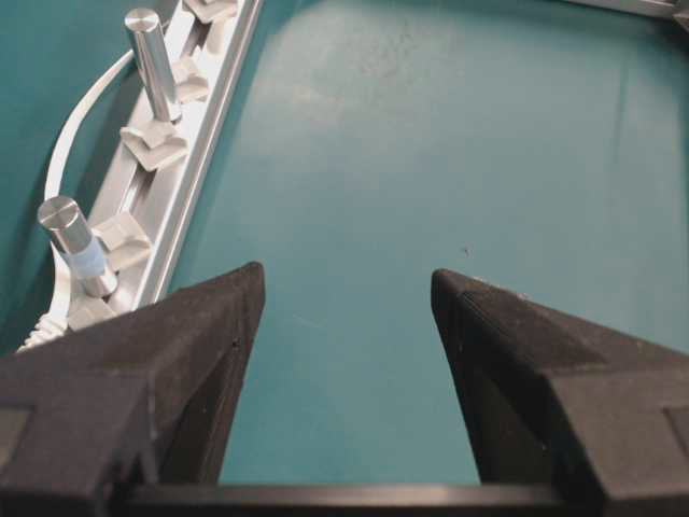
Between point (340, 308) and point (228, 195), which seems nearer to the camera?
point (340, 308)

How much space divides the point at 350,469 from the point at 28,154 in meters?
0.20

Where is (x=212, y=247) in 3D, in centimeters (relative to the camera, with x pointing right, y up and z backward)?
(-5.1, 0.3, -29.1)

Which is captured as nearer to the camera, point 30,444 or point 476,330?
point 30,444

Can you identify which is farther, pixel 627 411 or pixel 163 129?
pixel 163 129

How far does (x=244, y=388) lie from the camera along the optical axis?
264 millimetres

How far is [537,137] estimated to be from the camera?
0.33 meters

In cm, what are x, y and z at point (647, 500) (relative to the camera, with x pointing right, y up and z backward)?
(3.3, -2.6, -7.2)

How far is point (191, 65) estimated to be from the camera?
291 mm

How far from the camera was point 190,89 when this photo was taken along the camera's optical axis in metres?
0.29

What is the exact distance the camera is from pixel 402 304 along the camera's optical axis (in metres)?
0.28

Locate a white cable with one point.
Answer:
(75, 119)

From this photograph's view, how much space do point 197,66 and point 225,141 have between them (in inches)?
1.47

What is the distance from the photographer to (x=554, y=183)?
31.4 centimetres

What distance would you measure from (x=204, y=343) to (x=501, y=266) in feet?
0.68

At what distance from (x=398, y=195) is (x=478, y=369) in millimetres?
180

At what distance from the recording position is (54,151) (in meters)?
0.30

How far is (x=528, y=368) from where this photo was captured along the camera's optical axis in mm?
100
